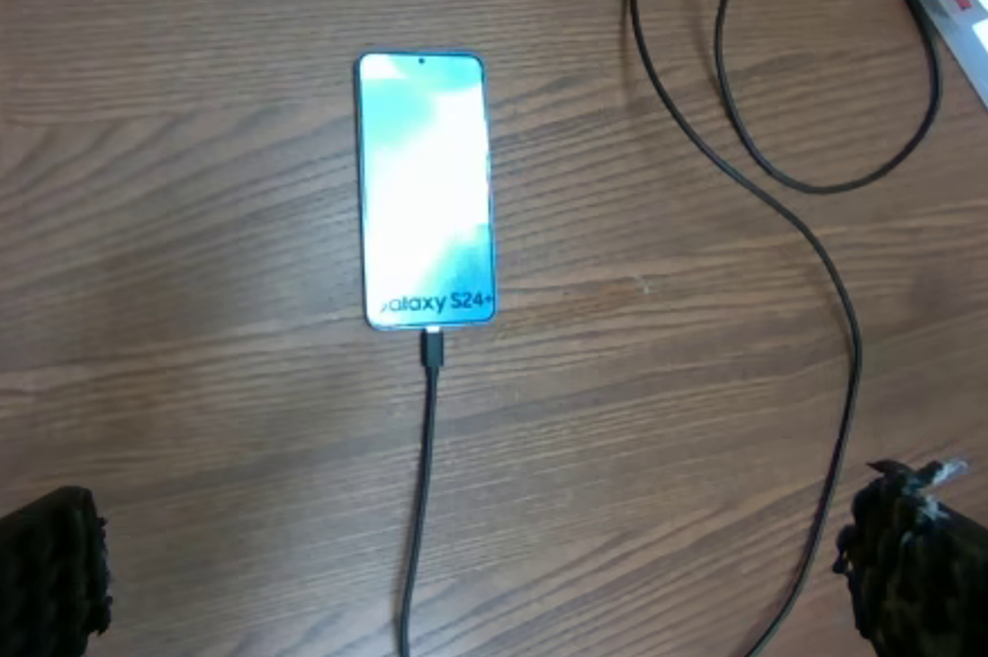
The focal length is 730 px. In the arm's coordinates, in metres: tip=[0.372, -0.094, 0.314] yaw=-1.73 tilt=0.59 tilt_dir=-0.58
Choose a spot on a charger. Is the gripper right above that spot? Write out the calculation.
Charger: pixel (424, 471)
Going straight down, the gripper lands at: (299, 369)
Offset right in the image ~ 0.071 m
Offset up in the image ~ -0.058 m
Image right, in the arm's axes = (cos(yaw), sin(yaw)) = (cos(-1.73), sin(-1.73)) = (-0.159, -0.987)
Image up, in the arm's axes = (-sin(yaw), cos(yaw)) = (0.987, -0.159)
Move = offset right * image right + offset up * image up = 0.071 * (-0.159, -0.987) + (-0.058) * (0.987, -0.159) = (-0.069, -0.061) m
New position = tip + move = (0.372, -0.094) + (-0.069, -0.061) = (0.303, -0.155) m
Distance to move = sqrt((-0.069)**2 + (-0.061)**2) = 0.092 m
Lined up (within 0.02 m)? 0.092 >= 0.02, so no
